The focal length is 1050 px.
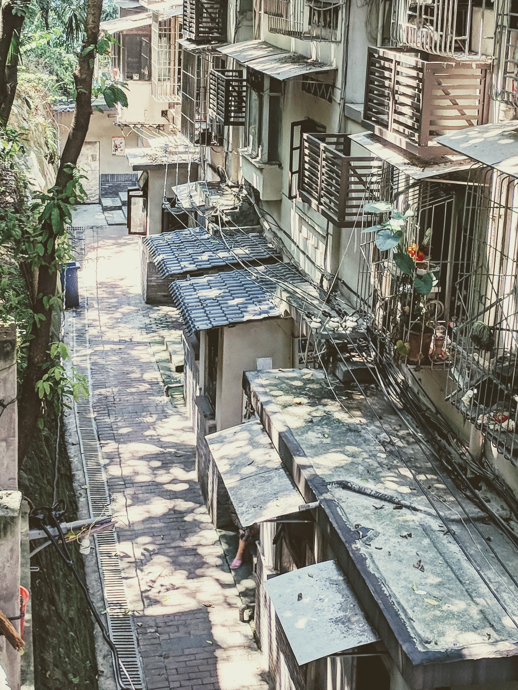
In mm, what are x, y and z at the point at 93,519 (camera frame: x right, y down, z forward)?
(-2234, 2313, 14767)

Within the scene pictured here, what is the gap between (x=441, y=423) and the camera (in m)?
12.2

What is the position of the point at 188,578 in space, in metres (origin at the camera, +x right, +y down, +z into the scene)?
(-1.04, 3.44, 16.39)

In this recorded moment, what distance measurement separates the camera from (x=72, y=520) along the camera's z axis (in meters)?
16.8

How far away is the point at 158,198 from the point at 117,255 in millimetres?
3579

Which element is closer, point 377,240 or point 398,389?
point 377,240

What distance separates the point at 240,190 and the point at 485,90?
478 inches

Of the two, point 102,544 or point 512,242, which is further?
point 102,544

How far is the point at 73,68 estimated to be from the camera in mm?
26059

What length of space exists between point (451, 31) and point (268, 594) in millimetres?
6106

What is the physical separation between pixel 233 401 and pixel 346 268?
145 inches

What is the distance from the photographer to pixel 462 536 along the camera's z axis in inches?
403

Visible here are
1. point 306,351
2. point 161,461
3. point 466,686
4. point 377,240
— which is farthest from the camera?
point 161,461

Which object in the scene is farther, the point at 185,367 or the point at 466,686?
the point at 185,367

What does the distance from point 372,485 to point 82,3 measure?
58.8 feet

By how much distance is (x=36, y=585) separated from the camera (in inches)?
507

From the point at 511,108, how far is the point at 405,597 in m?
4.62

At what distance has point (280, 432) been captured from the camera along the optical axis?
1255 cm

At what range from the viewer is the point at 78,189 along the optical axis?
11855 millimetres

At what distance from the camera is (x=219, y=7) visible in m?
23.4

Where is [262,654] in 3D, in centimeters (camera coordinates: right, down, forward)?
(6, 408, 1475)

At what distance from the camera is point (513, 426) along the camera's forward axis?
31.1ft

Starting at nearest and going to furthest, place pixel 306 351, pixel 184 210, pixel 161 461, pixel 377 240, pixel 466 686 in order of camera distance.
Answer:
pixel 466 686 → pixel 377 240 → pixel 306 351 → pixel 161 461 → pixel 184 210
